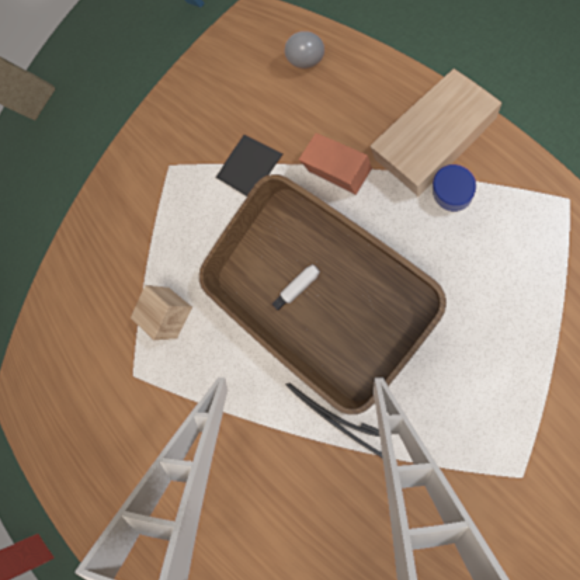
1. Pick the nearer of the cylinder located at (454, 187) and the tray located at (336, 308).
cylinder
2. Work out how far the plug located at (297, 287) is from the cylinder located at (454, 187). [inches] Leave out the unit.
6.2
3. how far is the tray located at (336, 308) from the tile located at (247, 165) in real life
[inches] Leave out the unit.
6.8
